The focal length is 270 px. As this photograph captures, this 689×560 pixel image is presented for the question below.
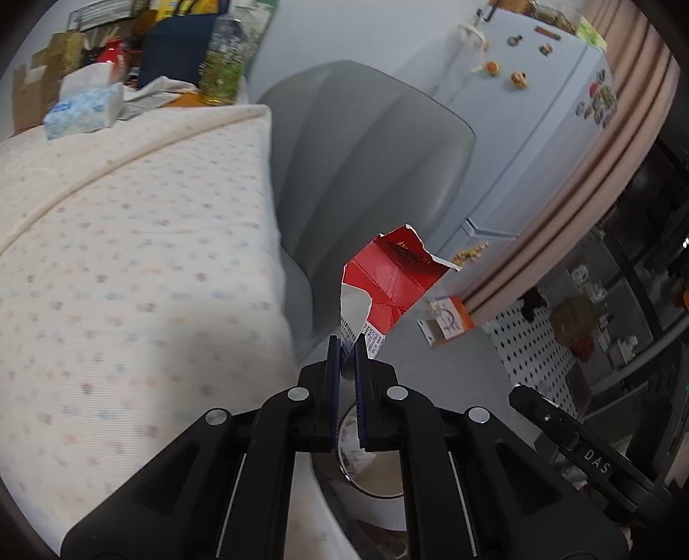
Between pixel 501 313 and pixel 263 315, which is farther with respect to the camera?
pixel 501 313

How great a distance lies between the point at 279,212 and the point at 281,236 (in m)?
0.06

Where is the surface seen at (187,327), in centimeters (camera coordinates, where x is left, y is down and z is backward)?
(10.9, 3.5, -15.8)

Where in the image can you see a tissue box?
(84, 110)

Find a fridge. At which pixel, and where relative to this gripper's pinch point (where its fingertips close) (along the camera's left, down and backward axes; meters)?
(538, 107), offset (-0.611, -0.566, -0.406)

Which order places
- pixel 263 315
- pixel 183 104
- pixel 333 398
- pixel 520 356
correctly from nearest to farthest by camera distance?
pixel 333 398, pixel 263 315, pixel 183 104, pixel 520 356

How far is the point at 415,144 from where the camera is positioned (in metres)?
0.41

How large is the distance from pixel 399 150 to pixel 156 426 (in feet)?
1.61

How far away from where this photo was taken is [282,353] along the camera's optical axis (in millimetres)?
183

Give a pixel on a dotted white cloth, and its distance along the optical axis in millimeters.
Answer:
(128, 258), 164 millimeters

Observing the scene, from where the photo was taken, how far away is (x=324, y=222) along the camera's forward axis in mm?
551

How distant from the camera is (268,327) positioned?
7.35 inches

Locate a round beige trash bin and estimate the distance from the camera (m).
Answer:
(379, 478), 0.535 m

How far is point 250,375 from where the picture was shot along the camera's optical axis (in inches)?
6.23

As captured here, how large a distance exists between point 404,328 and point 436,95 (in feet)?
3.47

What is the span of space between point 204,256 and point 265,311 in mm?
71

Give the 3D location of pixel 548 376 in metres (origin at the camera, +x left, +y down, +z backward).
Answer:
(-1.554, 0.763, -1.462)

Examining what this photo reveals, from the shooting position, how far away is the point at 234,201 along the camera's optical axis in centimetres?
25.1

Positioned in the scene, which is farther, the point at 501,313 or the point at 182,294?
the point at 501,313

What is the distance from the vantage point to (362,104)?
0.46m

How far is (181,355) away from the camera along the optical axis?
146mm
